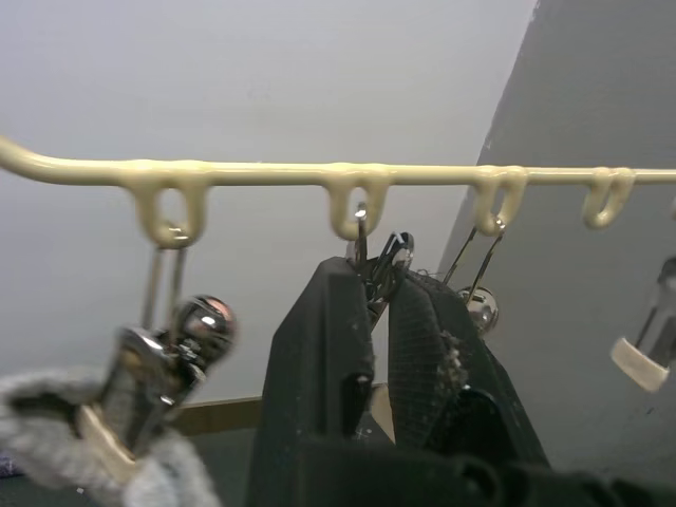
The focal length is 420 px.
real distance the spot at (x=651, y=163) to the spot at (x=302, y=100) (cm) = 58.3
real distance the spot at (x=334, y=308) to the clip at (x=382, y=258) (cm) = 3.9
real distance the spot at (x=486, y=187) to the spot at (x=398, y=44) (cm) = 72.4
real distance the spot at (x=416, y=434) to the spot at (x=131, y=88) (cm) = 70.9
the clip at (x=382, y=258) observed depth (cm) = 10.9
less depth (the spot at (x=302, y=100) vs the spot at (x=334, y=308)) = spot at (x=334, y=308)
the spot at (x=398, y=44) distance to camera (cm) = 75.8
